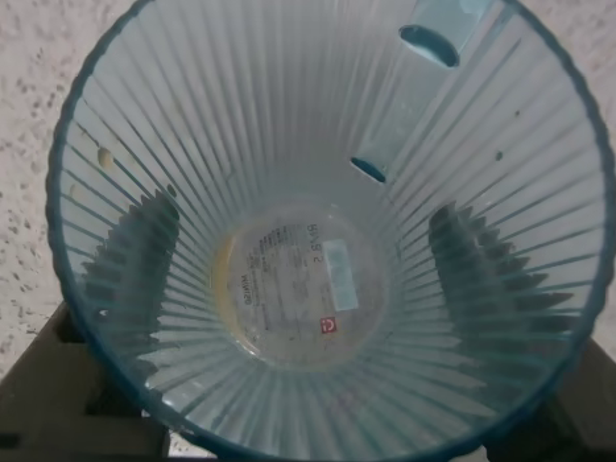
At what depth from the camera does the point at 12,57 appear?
0.623 feet

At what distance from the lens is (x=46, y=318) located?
0.173 meters

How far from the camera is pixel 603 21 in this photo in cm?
25.2

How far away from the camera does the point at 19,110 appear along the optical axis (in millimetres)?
186

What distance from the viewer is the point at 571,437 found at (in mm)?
70

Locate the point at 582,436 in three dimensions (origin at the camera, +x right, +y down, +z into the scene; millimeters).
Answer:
(42, 31, 69)

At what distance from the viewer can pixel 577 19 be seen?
0.250 m

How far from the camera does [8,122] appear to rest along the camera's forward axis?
18.4 centimetres

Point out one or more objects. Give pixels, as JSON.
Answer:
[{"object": "cup", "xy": [327, 230]}]

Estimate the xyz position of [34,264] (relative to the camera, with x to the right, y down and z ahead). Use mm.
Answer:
(-120, 15, 176)

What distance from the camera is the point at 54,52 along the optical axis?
0.636 feet
